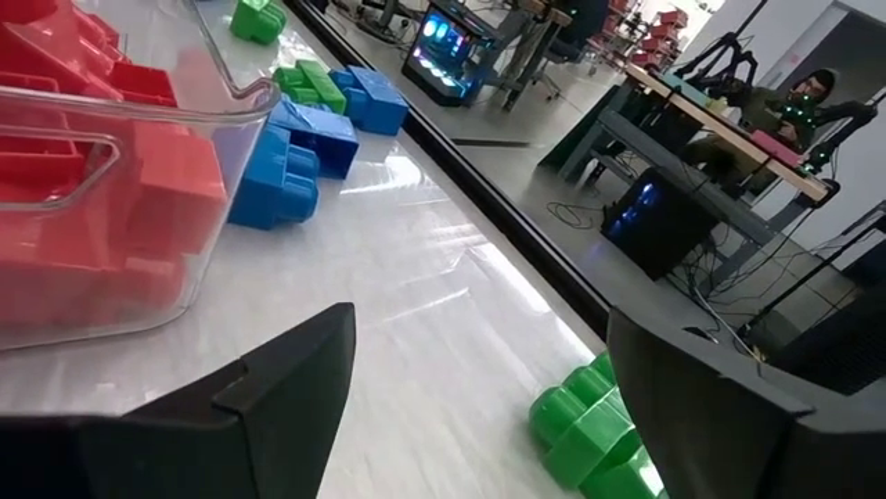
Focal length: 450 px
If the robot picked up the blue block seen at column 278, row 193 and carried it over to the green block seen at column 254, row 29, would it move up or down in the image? up
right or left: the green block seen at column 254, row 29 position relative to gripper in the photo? left
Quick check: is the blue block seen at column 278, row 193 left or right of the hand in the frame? left
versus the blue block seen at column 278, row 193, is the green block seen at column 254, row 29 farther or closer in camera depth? farther
